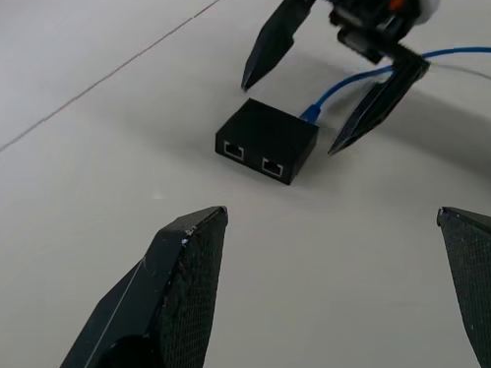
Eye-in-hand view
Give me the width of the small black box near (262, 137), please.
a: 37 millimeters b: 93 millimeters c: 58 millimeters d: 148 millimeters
c
